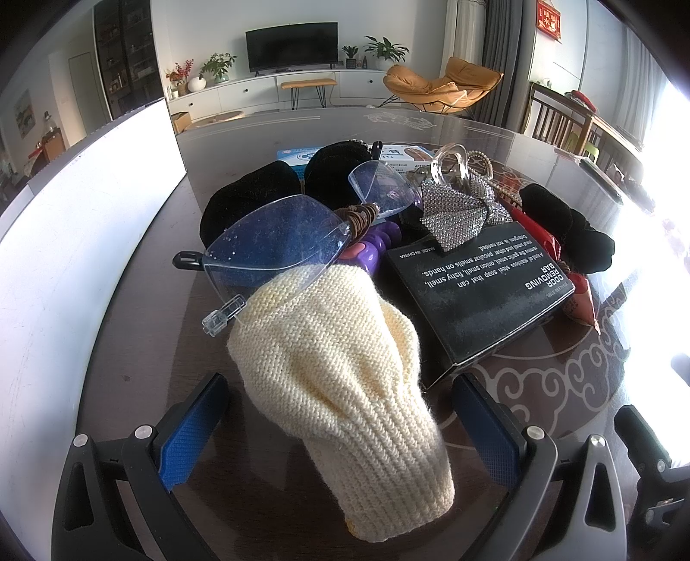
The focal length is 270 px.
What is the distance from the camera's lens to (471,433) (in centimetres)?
8.4

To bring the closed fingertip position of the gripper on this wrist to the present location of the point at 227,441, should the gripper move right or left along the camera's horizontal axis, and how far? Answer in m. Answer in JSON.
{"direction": "left", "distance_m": 0.050}

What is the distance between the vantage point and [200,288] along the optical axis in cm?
15.1

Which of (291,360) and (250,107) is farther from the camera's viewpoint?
(250,107)

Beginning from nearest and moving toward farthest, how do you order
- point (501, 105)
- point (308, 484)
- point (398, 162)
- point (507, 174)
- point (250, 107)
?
point (308, 484), point (398, 162), point (507, 174), point (501, 105), point (250, 107)

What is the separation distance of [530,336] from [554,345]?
0.021 meters

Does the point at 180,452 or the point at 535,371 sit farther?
the point at 535,371

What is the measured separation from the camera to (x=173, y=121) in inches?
65.79

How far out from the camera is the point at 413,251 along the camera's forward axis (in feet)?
0.340

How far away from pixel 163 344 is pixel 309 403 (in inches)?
4.45

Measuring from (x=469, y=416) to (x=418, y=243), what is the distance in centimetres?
7.3

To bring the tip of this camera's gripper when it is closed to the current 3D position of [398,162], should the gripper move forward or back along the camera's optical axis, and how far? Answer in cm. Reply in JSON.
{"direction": "forward", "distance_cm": 4.9}

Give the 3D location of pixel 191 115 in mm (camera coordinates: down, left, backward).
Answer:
(-1895, 1507, -1949)

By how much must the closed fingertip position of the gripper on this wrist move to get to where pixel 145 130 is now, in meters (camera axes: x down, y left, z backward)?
(-0.177, 0.161, -0.015)

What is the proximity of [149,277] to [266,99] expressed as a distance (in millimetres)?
2696

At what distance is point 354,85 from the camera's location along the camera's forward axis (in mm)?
1938

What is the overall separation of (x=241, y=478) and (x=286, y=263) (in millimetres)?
93

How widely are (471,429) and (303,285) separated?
8.2 centimetres

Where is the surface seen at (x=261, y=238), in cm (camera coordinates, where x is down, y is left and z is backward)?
(-1.9, 2.4, -7.9)

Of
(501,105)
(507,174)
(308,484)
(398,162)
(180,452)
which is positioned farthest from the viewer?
(501,105)

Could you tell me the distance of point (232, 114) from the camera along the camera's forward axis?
1955mm

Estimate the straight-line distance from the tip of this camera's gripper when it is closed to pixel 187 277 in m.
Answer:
0.114

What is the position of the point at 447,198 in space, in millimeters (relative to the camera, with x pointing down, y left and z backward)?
(-45, -49, -107)

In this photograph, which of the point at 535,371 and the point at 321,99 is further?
the point at 321,99

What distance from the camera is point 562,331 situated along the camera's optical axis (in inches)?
5.06

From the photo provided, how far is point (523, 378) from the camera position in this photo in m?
0.114

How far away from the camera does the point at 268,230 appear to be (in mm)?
80
